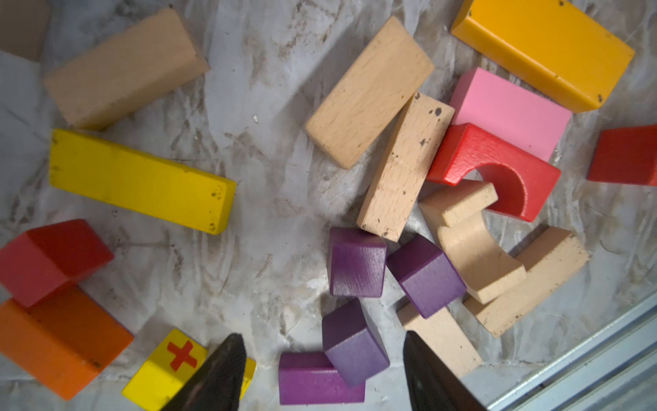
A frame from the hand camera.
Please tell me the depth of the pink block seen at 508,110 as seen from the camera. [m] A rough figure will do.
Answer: around 0.12 m
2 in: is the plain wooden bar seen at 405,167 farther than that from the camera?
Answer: yes
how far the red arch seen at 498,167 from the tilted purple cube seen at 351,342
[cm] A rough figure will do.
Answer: around 12 cm
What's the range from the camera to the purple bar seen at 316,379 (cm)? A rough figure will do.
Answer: around 15 cm
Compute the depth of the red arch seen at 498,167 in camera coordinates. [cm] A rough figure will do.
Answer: around 12 cm
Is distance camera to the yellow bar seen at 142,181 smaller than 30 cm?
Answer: yes
